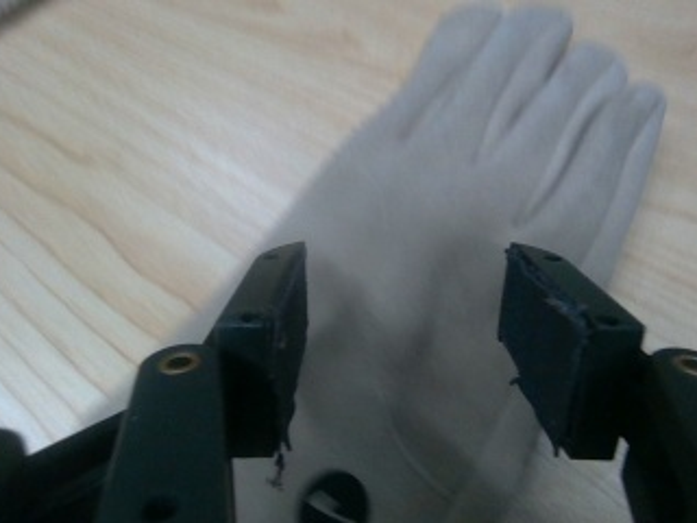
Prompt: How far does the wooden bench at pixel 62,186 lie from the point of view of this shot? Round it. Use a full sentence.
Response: Along the camera's viewing axis, the wooden bench at pixel 62,186 is 15cm out.

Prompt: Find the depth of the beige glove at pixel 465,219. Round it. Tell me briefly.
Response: The depth of the beige glove at pixel 465,219 is 11cm.

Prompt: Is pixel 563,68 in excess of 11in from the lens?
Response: no

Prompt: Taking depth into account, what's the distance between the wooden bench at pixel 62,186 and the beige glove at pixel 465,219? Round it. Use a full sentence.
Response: The straight-line distance between the wooden bench at pixel 62,186 and the beige glove at pixel 465,219 is 13cm.

